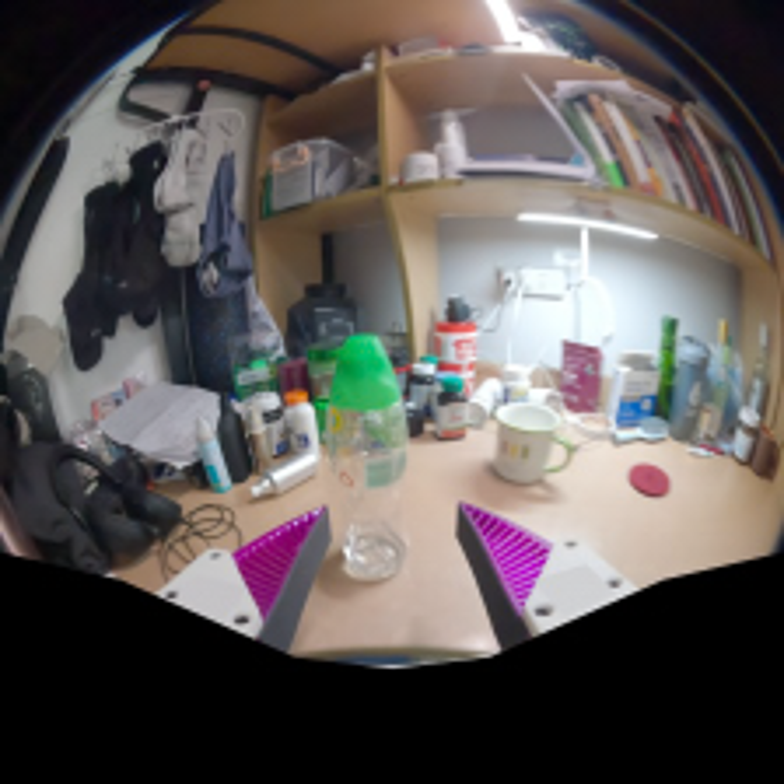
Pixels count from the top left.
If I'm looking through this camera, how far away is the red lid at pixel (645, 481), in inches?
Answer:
13.4in.
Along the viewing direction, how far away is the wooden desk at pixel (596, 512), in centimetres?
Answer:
31.3cm.
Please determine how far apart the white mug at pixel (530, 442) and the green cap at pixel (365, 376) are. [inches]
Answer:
10.6in.
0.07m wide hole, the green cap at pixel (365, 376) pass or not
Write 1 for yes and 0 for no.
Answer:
1
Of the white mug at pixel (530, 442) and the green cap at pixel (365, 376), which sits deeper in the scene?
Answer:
The white mug.
